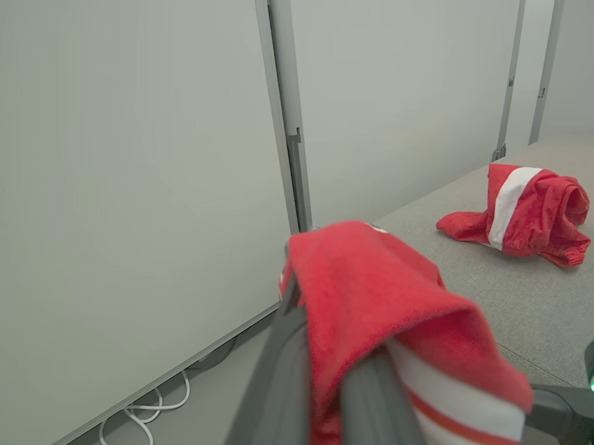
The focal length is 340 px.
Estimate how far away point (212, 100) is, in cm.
61.1
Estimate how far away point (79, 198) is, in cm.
51.8
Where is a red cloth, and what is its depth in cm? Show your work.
Position in the image: (552, 205)
Edges: (508, 253), (529, 168)
Apparent span = √((529 − 508)² + (253 − 168)²) = 88 px
Actual span ≈ 12.1 cm
Distance from the camera = focal length × actual span ÷ apparent span = 340 × 12.1 ÷ 88 = 46.8 cm
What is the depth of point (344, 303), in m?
0.077
